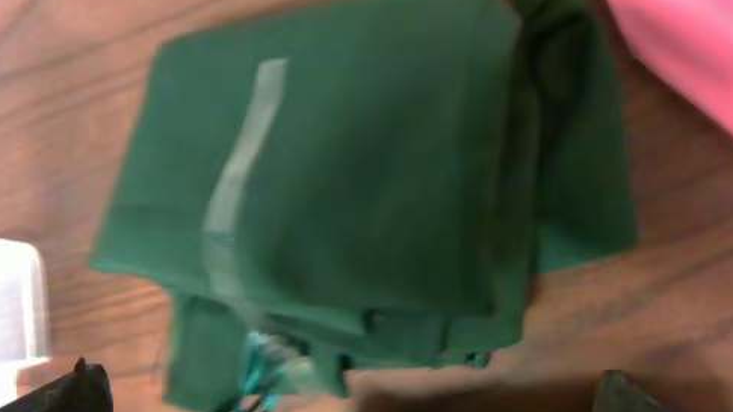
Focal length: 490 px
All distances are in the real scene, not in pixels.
The distance of point (677, 58) from point (177, 400) is about 19.6 centimeters.
The camera depth at point (688, 135) is 16.0 centimeters.
Along the camera's viewing axis, point (537, 38) is 16.0 centimeters out.
Point (156, 135) and point (688, 135) are 18.6 centimeters apart.
